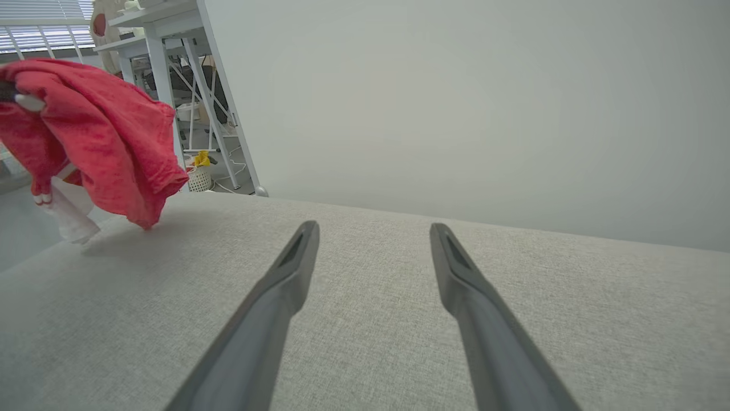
<question>Give a pixel on any table, and its distance along the optical axis in mm.</question>
<answer>(x=513, y=297), 230 mm</answer>
<question>Who is nearer to the camera, the surface at (x=422, y=365) or the surface at (x=521, y=313)?</question>
<answer>Pretty sure it's the surface at (x=422, y=365).</answer>
